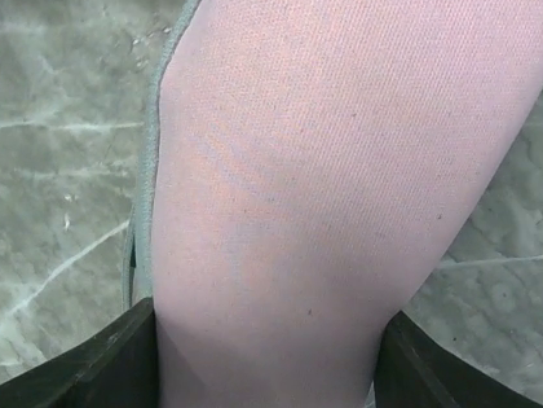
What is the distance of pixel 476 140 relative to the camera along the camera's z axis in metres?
0.109

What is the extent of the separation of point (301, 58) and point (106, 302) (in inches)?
4.86

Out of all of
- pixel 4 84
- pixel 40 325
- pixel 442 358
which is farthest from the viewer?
pixel 40 325

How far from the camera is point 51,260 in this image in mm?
192

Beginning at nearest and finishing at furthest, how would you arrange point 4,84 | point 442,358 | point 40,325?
1. point 442,358
2. point 4,84
3. point 40,325

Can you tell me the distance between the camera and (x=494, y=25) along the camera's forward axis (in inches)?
3.98

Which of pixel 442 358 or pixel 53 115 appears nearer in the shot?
pixel 442 358

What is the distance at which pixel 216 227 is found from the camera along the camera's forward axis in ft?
0.380

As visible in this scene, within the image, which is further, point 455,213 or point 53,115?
point 53,115

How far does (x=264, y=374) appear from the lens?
0.401ft

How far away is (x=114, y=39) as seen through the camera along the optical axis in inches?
6.66

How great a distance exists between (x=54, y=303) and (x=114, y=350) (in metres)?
0.102

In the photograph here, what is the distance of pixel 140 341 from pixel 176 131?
4.5 centimetres

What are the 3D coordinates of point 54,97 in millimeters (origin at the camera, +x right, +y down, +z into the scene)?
(-67, -32, 177)

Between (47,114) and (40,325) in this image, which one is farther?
(40,325)

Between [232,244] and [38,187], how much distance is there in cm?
9.8

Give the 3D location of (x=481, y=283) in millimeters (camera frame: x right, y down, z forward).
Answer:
(65, 24, 170)

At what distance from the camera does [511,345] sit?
0.568ft

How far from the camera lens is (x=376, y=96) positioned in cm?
10.5

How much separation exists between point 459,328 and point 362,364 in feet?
0.210

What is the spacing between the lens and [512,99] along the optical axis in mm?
107

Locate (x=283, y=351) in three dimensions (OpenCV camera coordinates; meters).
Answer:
(0.003, 0.032, 0.120)

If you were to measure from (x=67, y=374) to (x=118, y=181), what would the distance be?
9.6 cm
